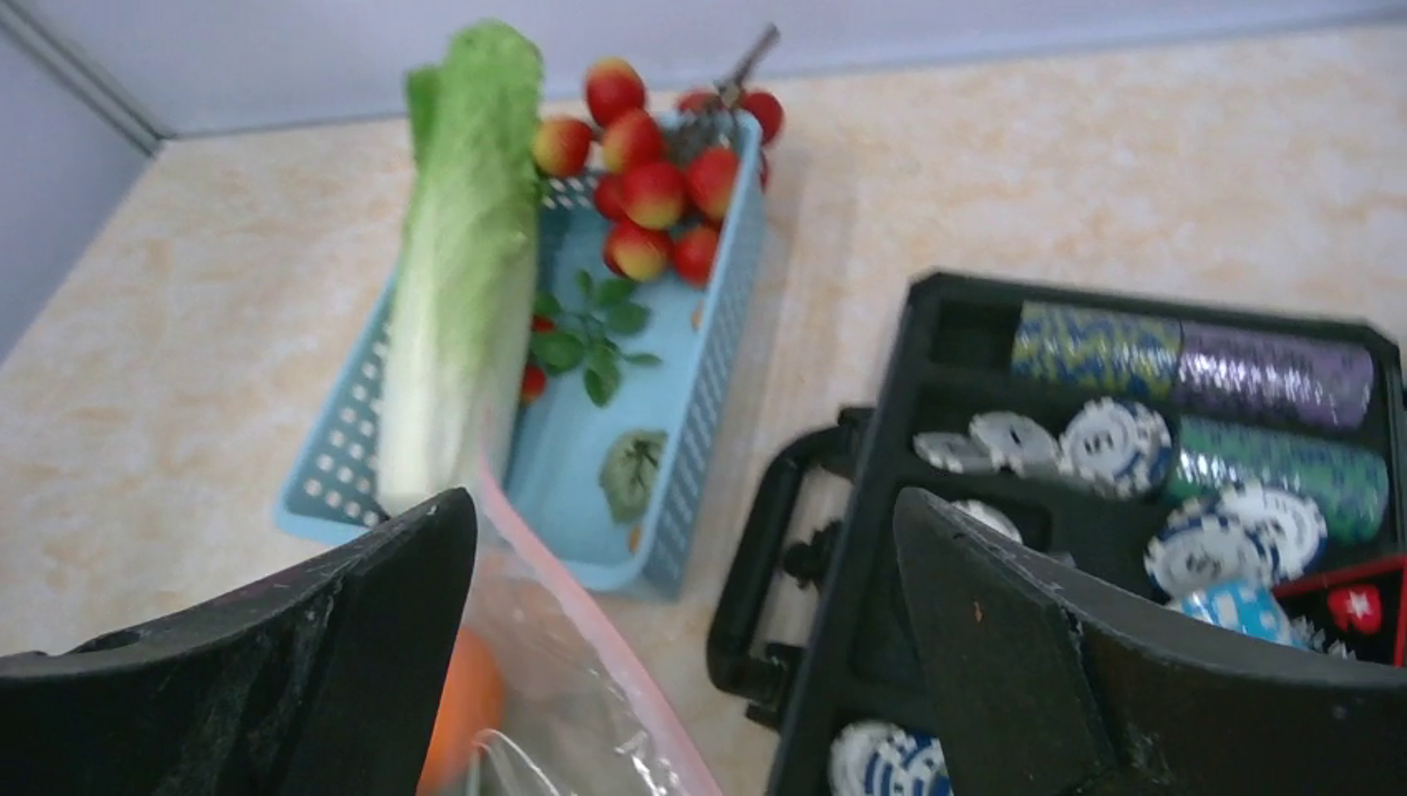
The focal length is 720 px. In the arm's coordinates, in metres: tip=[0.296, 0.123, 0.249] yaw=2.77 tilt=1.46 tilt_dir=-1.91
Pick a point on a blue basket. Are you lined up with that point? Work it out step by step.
Blue basket: at (559, 476)
Spot straight below the gripper: (799, 689)
Error right in the image: about -0.141 m
Error up in the image: about 0.138 m
Image right, in the arm's axes = (cos(yaw), sin(yaw)) = (cos(2.77), sin(2.77)) = (-0.932, 0.363)
Image up, in the arm's axes = (-sin(yaw), cos(yaw)) = (-0.363, -0.932)
Move = error right * image right + error up * image up = -0.141 * (-0.932, 0.363) + 0.138 * (-0.363, -0.932) = (0.081, -0.180) m
Target = tip + move = (0.296, 0.123) + (0.081, -0.180) = (0.377, -0.057) m
Distance to move = sqrt(0.081^2 + (-0.180)^2) = 0.197 m
Lined up (within 0.02 m)? 0.197 >= 0.02, so no
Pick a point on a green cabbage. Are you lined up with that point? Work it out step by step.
Green cabbage: at (467, 277)
Spot straight below the gripper: (799, 689)
Error right in the image: about -0.161 m
Error up in the image: about 0.212 m
Image right, in the arm's axes = (cos(yaw), sin(yaw)) = (cos(2.77), sin(2.77)) = (-0.932, 0.363)
Image up, in the arm's axes = (-sin(yaw), cos(yaw)) = (-0.363, -0.932)
Move = error right * image right + error up * image up = -0.161 * (-0.932, 0.363) + 0.212 * (-0.363, -0.932) = (0.073, -0.256) m
Target = tip + move = (0.296, 0.123) + (0.073, -0.256) = (0.369, -0.133) m
Distance to move = sqrt(0.073^2 + (-0.256)^2) = 0.266 m
Lined up (within 0.02 m)? 0.266 >= 0.02, so no
